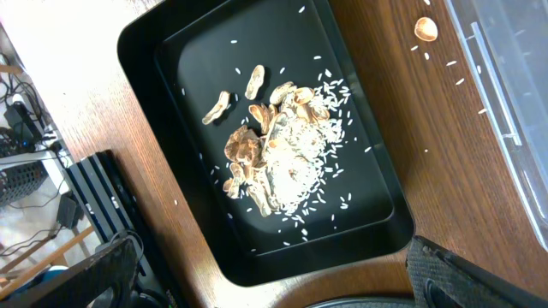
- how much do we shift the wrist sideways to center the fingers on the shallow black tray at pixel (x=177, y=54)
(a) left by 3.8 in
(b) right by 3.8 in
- (a) left by 3.8 in
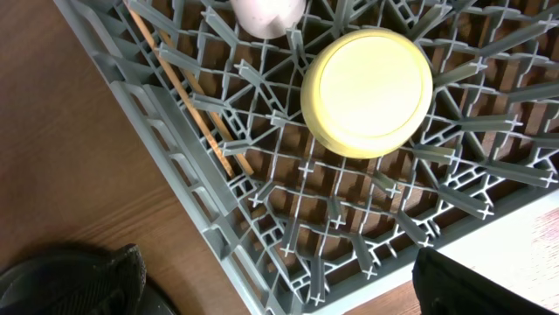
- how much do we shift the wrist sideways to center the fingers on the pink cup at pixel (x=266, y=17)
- left by 0.4 in
